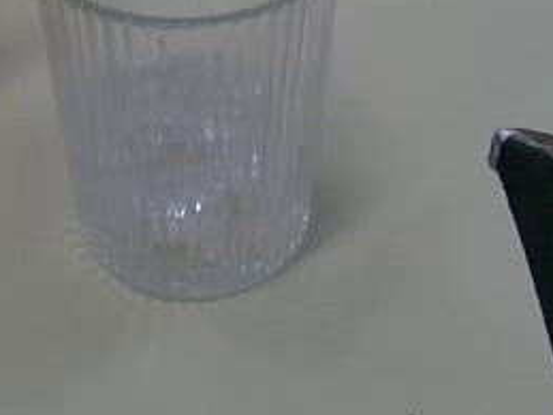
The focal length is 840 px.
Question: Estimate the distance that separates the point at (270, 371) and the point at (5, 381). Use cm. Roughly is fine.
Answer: about 6 cm

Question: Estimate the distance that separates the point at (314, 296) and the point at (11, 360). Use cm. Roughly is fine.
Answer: about 8 cm

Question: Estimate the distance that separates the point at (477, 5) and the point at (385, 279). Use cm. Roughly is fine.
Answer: about 13 cm

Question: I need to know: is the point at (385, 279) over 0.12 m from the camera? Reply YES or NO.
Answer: YES

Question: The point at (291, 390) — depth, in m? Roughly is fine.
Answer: about 0.21 m

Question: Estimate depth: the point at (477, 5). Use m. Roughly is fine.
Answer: about 0.31 m

